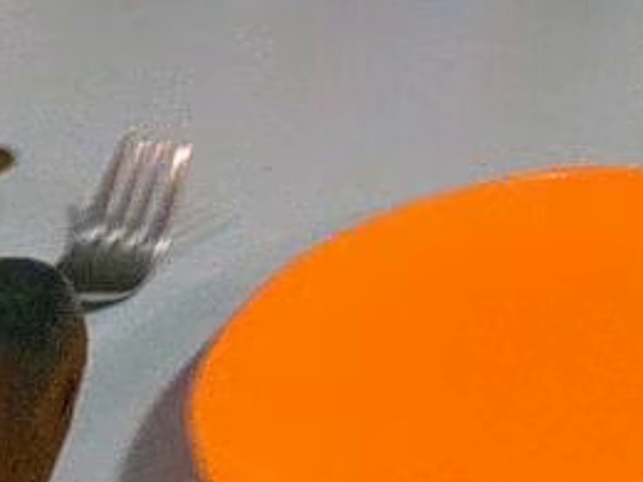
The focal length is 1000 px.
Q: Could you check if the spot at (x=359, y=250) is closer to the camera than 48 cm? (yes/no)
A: yes
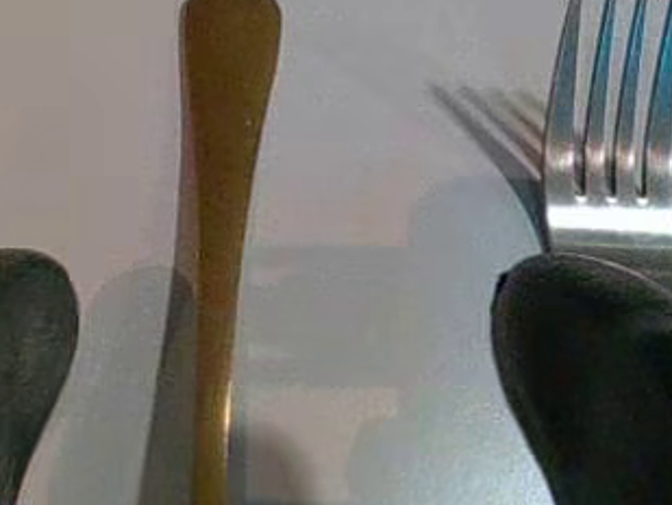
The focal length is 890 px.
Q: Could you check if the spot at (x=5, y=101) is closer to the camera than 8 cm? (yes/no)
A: no
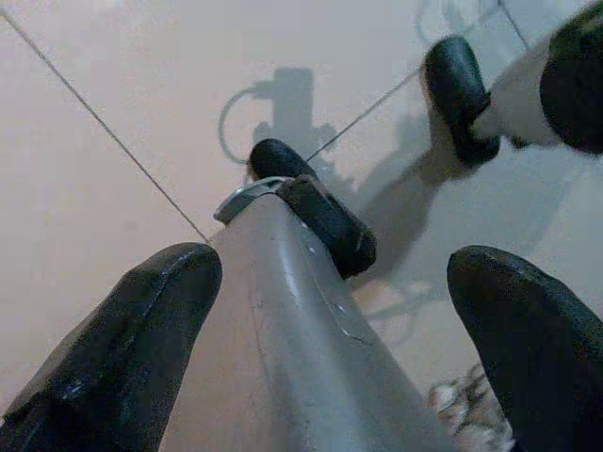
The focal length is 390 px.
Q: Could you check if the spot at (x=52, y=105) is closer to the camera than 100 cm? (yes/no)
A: yes
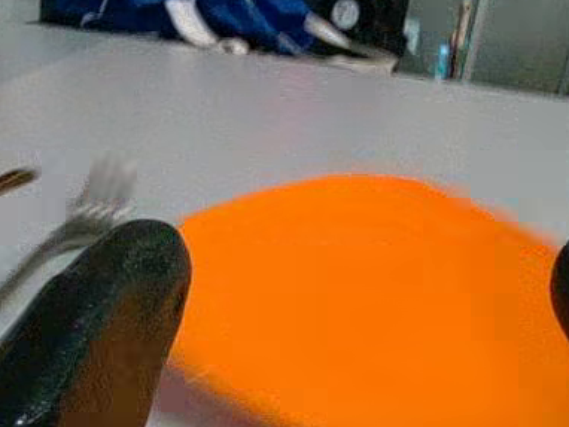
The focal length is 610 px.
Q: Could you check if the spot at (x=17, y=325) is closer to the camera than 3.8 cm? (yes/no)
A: no
